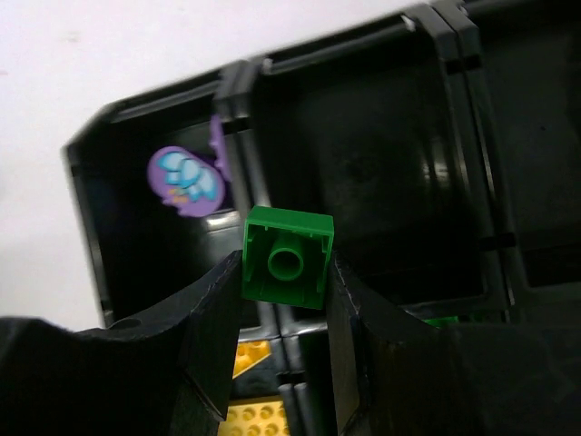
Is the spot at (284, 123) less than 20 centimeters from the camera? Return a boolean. False
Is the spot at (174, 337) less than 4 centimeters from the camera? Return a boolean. False
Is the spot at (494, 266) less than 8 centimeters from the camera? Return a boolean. False
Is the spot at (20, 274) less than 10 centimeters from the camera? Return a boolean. False
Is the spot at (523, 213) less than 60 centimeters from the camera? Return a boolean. True
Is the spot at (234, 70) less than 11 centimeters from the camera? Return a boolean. False
